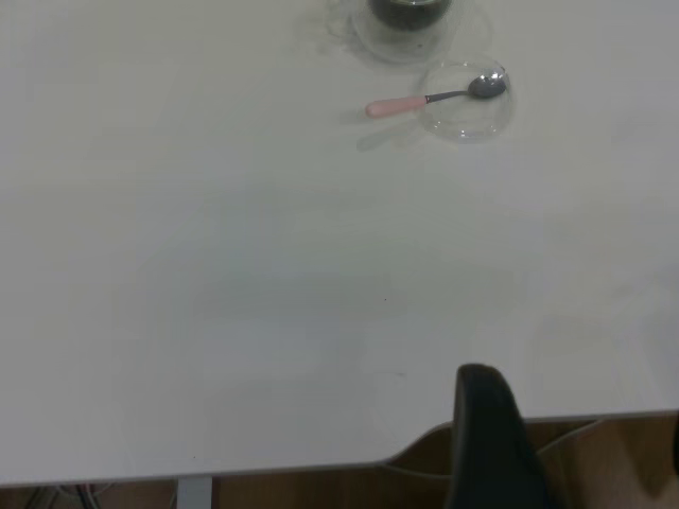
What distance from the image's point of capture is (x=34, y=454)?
44.9 centimetres

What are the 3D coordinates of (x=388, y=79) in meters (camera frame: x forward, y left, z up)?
(0.583, -0.037, 0.164)

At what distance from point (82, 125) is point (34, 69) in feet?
0.265

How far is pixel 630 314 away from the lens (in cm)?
49.1

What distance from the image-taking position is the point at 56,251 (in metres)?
0.513

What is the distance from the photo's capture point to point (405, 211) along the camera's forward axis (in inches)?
20.78

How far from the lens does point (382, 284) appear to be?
0.501 meters

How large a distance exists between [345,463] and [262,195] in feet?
0.731

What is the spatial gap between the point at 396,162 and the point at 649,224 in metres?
0.208

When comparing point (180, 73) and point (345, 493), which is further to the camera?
point (345, 493)

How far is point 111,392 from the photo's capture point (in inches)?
18.39

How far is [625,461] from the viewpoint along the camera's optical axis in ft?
3.980

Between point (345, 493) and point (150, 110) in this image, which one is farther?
point (345, 493)

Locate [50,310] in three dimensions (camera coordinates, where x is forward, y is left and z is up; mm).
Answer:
(493, 223, -36)

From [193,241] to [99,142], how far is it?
12.8 cm

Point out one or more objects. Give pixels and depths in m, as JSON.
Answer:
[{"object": "spoon", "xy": [407, 106], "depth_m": 0.569}]

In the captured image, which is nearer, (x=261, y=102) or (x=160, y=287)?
(x=160, y=287)

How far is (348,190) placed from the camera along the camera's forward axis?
21.10 inches
